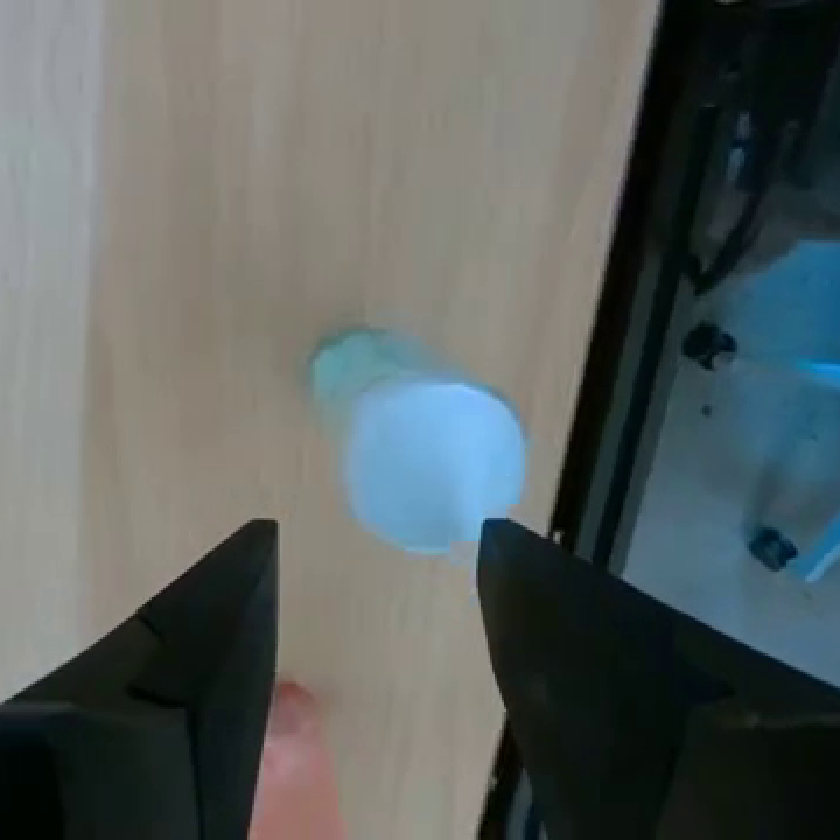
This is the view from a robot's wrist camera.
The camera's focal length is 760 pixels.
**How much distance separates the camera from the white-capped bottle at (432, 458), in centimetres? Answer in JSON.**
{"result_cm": 11}

